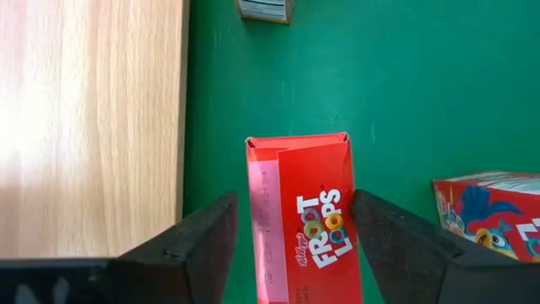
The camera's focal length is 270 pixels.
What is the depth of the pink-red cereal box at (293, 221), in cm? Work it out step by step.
Real size ~ 3.5 cm
Edge pixels: (252, 224), (351, 217)
Size in pixels = sqrt((351 - 252)**2 + (224 - 217)**2) = 99 px
Depth = focal length * real size / size in pixels = 270 * 3.5 / 99 = 9.5 cm
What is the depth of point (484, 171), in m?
0.208
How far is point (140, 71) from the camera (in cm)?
18.2
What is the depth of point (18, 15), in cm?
18.8
